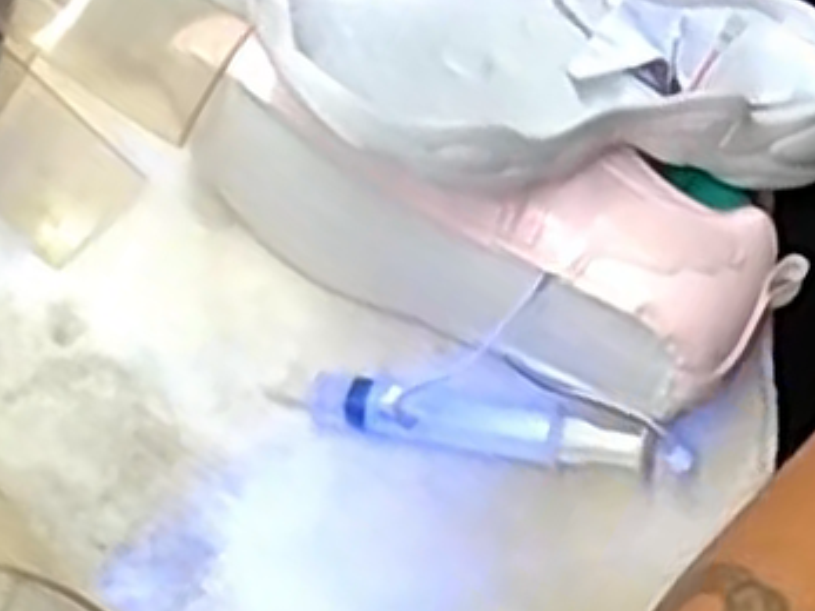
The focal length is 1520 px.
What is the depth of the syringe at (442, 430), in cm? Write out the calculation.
Opposite edges: (281, 397), (647, 458)
Real size ≈ 12.0 cm
Size in pixels = √((647 − 281)² + (458 − 397)²) = 371 px
Depth = focal length × real size ÷ size in pixels = 1520 × 12.0 ÷ 371 = 49.2 cm
